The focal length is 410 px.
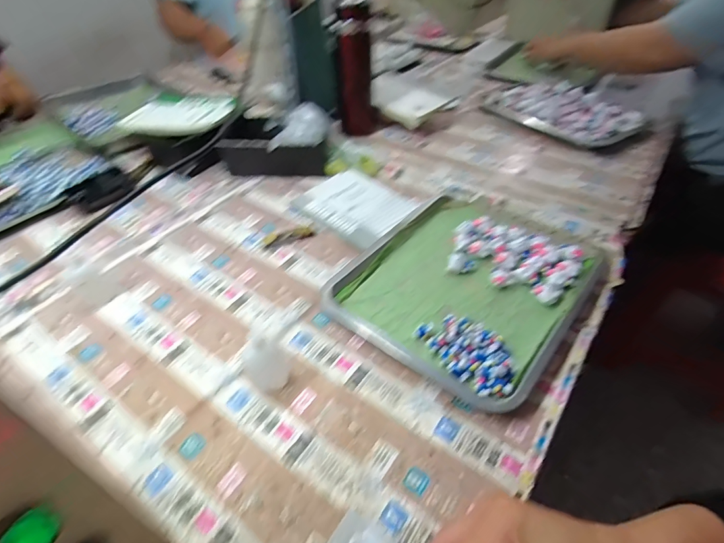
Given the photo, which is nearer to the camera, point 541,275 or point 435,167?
point 541,275

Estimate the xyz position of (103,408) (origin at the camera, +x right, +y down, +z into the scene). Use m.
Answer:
(-0.264, 0.141, 0.425)

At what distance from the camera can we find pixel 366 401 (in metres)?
0.426

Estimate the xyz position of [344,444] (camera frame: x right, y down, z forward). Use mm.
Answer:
(-17, 164, 394)

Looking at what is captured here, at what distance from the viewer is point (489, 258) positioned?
564 millimetres

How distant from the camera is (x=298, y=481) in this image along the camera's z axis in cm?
37.0

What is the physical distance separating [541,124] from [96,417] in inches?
30.57

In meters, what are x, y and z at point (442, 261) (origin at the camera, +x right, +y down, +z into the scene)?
(0.108, -0.014, 0.559)

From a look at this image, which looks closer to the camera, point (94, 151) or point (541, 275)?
point (541, 275)

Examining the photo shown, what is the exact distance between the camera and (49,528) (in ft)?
0.727

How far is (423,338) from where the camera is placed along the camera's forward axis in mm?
478

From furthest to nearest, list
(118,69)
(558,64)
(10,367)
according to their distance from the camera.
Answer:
1. (118,69)
2. (558,64)
3. (10,367)

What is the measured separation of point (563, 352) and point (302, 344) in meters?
0.291

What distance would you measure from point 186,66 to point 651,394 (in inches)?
58.56

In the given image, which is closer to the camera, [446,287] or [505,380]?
[505,380]

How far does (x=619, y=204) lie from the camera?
0.592m

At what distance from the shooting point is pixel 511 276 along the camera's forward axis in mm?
521

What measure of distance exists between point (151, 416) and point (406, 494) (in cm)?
26.2

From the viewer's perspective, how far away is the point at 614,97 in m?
0.898

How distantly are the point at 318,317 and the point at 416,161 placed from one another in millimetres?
369

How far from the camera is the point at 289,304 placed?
1.721 feet

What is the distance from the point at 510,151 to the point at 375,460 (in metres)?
0.580

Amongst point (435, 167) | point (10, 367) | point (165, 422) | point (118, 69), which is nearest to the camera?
point (165, 422)
